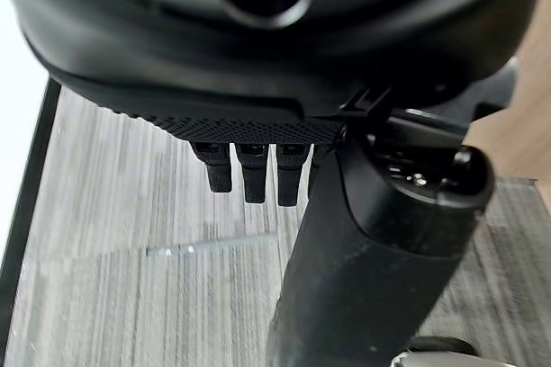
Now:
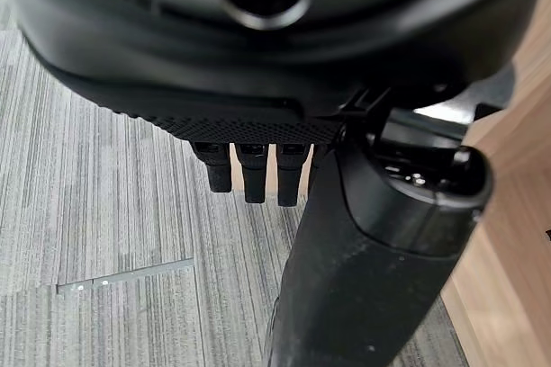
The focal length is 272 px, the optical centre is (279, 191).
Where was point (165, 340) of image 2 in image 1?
[248, 314]
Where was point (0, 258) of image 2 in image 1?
[96, 219]
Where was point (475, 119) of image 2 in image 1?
on the gripper
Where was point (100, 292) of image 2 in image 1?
[186, 259]
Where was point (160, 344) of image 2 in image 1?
[244, 317]
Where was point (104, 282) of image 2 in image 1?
[190, 250]
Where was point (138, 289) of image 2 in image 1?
[222, 259]
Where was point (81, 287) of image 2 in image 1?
[169, 252]
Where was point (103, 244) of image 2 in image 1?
[189, 211]
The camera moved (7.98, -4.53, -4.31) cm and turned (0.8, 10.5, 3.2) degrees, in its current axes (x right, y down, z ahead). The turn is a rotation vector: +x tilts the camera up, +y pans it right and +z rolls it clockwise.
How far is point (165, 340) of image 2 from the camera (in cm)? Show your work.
Match in image 1: (248, 314)
Lens distortion: small
Without the rotation = (248, 314) rotated by (-0.8, -10.5, -3.2) degrees = (203, 326)
Disparity in x = 203 - 165 = 38 px
Pixels from centre = 203 - 279 = -76 px
Depth = (focal length * move right - pixels from centre * move ahead) / disparity = (272 * 7.98 - (-76) * (-4.31)) / 38 = (2170.56 - 327.56) / 38 = 1843 / 38 = 48.5 cm
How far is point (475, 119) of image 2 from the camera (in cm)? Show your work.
Match in image 1: it moves with the camera, so can't triangulate
Depth by eye ≈ 5.7 cm
